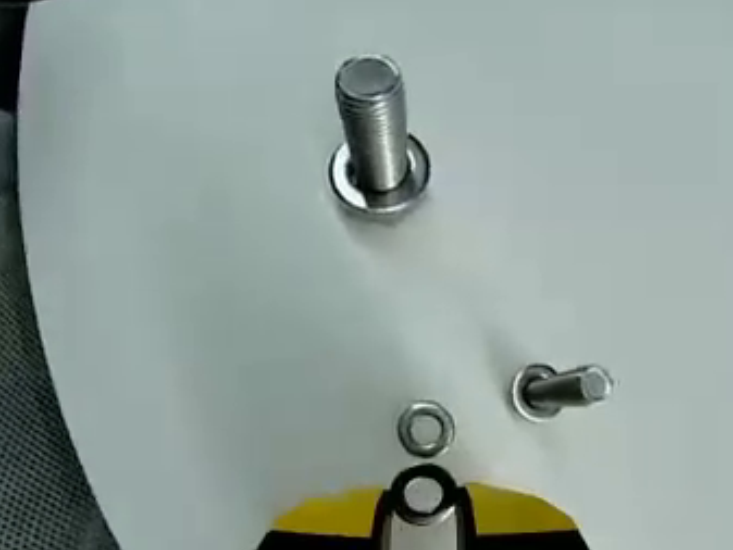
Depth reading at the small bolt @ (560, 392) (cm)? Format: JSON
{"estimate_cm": 11.0}
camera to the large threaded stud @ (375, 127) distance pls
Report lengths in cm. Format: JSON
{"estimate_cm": 12.8}
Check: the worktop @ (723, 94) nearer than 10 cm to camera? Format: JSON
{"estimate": false}
